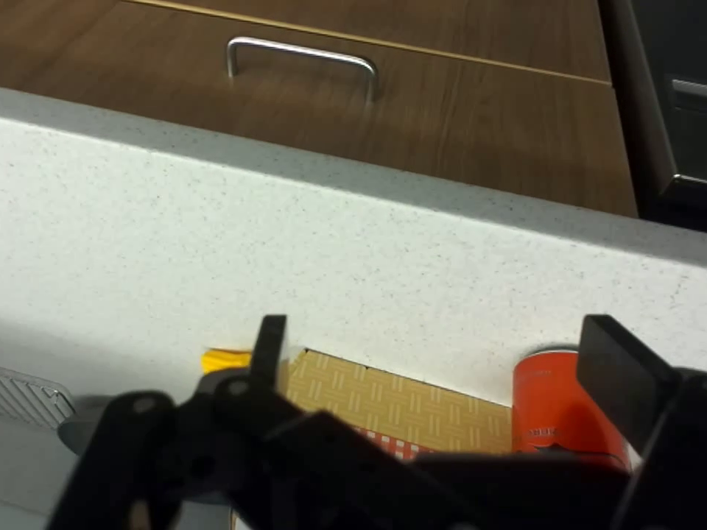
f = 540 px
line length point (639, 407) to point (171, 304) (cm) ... 36
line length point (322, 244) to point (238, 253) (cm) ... 6
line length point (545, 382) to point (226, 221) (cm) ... 22
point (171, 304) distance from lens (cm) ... 42
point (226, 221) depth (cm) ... 33
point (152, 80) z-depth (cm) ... 38
